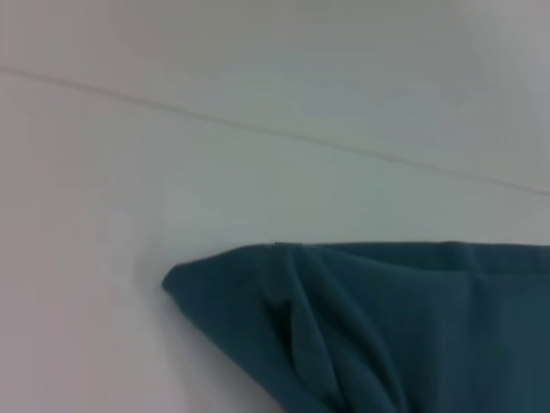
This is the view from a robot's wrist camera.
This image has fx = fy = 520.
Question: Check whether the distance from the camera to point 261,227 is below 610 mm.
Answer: yep

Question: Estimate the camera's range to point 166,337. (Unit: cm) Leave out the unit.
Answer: 22.7

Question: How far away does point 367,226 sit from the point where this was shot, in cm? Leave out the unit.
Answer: 32.4

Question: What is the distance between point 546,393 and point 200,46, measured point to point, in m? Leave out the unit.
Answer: 0.320

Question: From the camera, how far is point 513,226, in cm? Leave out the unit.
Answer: 37.9

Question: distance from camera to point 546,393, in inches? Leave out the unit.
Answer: 10.9

